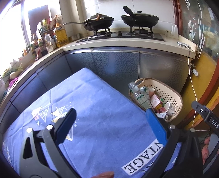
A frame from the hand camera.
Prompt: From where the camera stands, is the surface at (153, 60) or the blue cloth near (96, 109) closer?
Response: Of the surface at (153, 60) and the blue cloth near (96, 109), the one in front from the camera's view is the blue cloth near (96, 109).

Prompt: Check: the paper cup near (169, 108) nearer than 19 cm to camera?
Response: Nope

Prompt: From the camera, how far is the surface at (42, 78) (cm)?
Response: The camera sees the surface at (42, 78) at a depth of 59.5 cm.

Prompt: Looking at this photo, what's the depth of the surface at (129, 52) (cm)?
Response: The surface at (129, 52) sits 50.8 cm from the camera.

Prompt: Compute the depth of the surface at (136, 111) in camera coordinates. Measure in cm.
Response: Along the camera's viewing axis, the surface at (136, 111) is 23.1 cm out.

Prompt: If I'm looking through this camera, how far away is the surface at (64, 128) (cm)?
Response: Along the camera's viewing axis, the surface at (64, 128) is 7.4 cm out.

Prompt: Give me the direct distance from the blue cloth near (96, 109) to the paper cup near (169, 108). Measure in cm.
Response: The distance of the blue cloth near (96, 109) from the paper cup near (169, 108) is about 35.4 cm.

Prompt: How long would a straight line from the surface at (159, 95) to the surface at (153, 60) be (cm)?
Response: The segment joining the surface at (159, 95) and the surface at (153, 60) has a length of 22.9 cm.

